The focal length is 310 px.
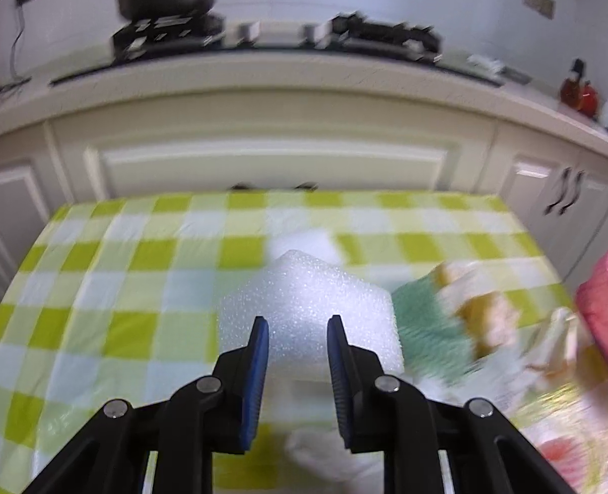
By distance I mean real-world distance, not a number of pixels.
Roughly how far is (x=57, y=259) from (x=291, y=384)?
351mm

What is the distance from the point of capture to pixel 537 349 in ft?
0.817

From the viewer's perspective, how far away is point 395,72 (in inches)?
13.46

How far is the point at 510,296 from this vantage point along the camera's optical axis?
0.330m

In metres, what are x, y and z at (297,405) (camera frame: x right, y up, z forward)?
(-0.005, -0.130, 0.231)

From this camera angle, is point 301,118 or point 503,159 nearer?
point 301,118

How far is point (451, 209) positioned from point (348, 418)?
0.464m

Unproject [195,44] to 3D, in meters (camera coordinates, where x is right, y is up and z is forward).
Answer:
(-0.184, 0.351, 0.429)

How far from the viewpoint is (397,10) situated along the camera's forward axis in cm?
71.9

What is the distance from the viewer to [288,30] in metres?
0.741

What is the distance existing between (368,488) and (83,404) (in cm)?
24.9

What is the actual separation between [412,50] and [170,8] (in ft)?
1.581

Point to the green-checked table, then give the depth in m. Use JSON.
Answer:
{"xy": [98, 282], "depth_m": 0.307}

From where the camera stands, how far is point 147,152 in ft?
1.349

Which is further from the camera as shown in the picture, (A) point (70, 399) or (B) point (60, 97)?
(B) point (60, 97)

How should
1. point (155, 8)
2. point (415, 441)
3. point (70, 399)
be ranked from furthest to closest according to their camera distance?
1. point (155, 8)
2. point (70, 399)
3. point (415, 441)

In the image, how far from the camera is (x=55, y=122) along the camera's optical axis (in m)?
0.336

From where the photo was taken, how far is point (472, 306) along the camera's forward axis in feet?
0.850

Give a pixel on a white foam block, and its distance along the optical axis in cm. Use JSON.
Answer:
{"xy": [308, 294], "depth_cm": 15.8}
